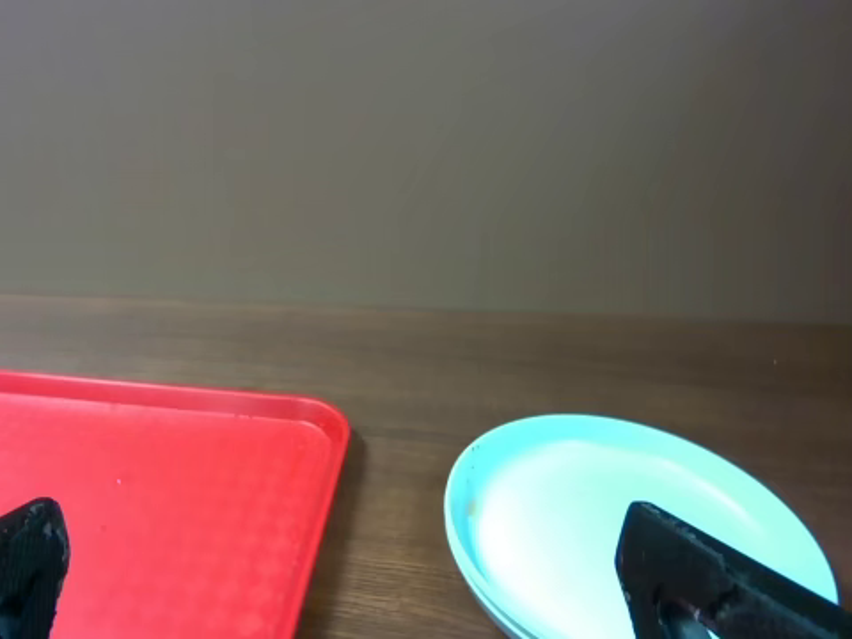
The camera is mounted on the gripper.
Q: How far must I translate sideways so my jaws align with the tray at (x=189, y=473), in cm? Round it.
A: 11 centimeters left
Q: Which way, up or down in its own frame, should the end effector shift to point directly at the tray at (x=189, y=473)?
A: down
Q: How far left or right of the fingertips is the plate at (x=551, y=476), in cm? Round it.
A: 13 centimeters right
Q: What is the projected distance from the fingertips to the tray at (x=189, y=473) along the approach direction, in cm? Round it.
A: roughly 24 centimeters
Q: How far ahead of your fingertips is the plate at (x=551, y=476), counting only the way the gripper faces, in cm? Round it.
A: roughly 23 centimeters
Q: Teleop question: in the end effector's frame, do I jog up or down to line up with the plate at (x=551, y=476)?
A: down
